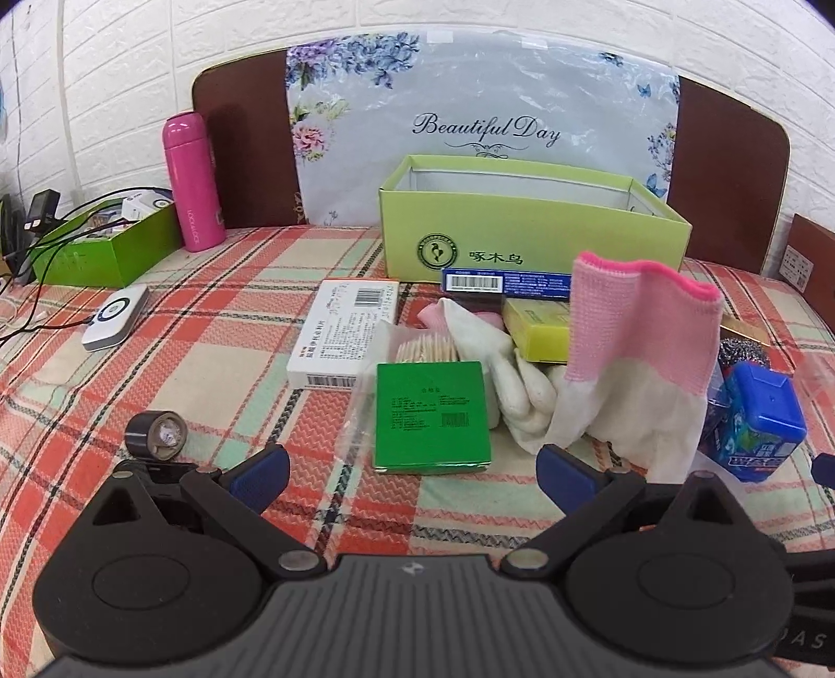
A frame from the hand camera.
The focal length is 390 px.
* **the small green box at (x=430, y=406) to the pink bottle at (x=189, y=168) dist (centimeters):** 45.1
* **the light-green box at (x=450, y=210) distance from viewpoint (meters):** 0.305
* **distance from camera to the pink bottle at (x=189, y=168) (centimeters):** 40.6
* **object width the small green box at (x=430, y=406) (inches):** 2.3
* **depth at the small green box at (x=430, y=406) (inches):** 8.1
